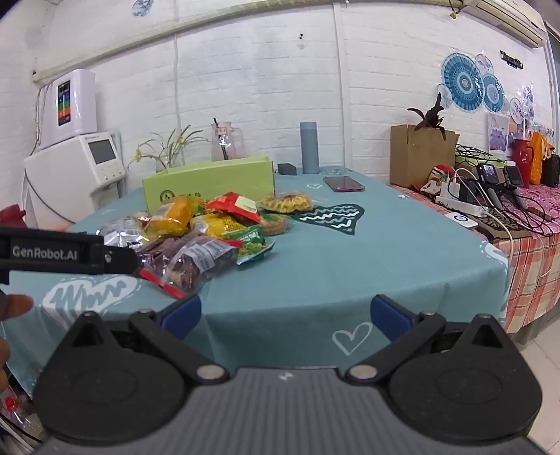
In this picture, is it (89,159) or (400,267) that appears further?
(89,159)

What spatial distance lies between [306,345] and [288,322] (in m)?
0.034

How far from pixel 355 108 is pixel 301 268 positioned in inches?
38.00

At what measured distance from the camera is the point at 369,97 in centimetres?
97.9

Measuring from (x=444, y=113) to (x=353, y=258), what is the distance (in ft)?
3.920

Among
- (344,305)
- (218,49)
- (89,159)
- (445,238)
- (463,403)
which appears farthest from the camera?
(218,49)

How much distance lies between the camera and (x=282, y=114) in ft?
3.260

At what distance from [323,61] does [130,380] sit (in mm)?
1175

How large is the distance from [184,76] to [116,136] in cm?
39.4

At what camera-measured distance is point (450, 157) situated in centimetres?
93.3

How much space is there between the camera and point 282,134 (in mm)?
1026

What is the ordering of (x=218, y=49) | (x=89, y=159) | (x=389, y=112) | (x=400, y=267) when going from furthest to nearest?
1. (x=389, y=112)
2. (x=218, y=49)
3. (x=89, y=159)
4. (x=400, y=267)

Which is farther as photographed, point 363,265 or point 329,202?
point 329,202

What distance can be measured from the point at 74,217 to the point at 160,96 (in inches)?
24.11

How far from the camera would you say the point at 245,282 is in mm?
271

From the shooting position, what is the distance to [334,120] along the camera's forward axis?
1016 mm

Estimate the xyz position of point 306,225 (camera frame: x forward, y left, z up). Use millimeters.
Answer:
(401, -30, 16)

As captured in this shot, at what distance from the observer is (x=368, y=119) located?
3.343 feet

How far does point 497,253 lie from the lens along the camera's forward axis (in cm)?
28.0

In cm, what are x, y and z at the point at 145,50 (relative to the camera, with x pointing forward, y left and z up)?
(78.8, 61.0, 80.4)

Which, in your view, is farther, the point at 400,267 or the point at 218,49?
the point at 218,49

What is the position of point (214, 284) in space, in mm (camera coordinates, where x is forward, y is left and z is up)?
(269, 78, -52)

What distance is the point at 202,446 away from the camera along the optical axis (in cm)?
3.4
